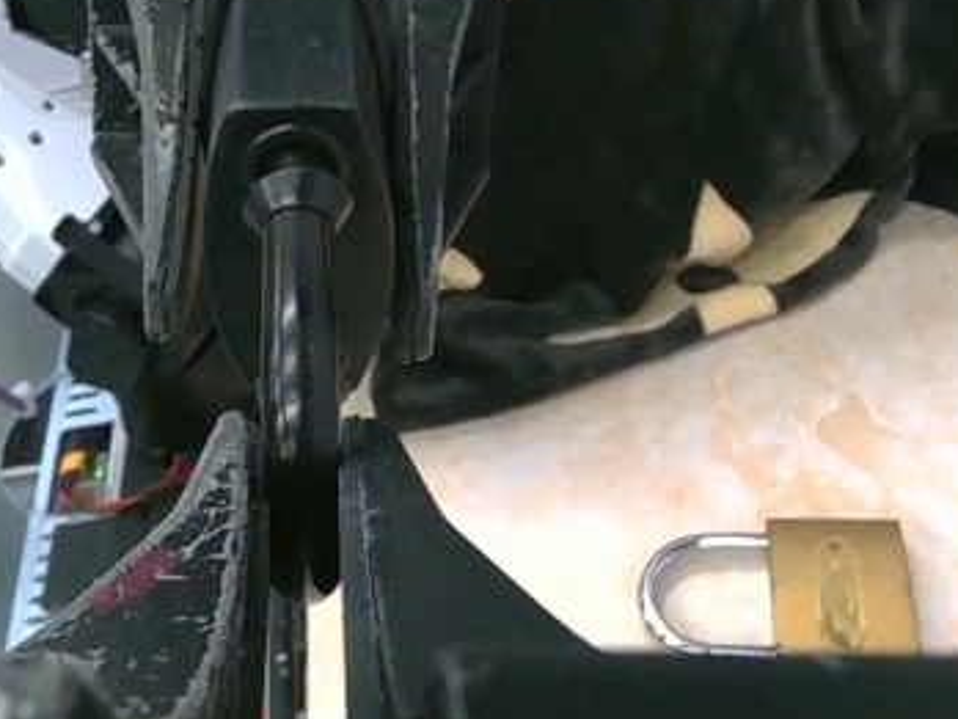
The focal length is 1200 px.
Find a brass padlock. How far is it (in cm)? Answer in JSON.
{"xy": [832, 563], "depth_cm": 45.7}
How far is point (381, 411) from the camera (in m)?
0.568
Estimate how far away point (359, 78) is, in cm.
15.9
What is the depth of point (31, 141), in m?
0.475
